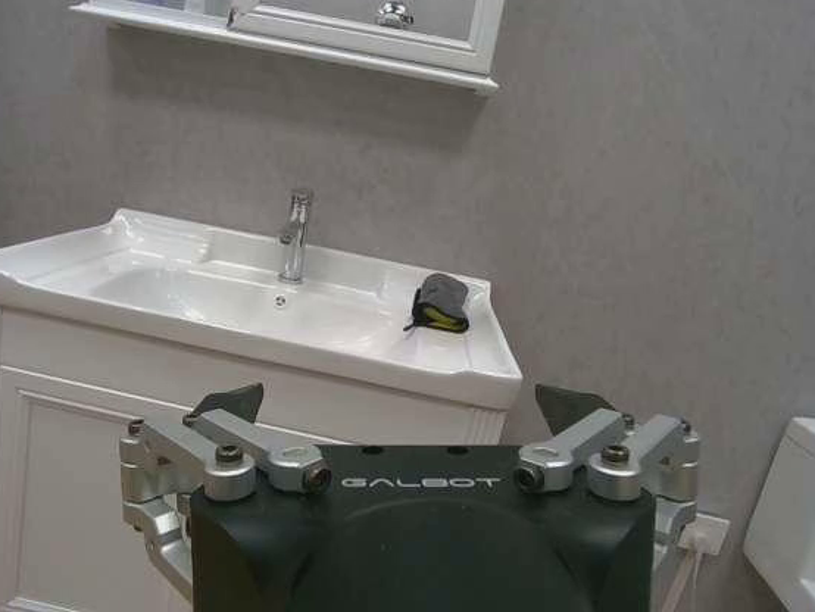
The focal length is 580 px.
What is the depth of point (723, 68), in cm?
107.9
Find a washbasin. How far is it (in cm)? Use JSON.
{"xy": [184, 281], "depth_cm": 110.4}
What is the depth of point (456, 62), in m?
1.02
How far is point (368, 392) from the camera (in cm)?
76.9
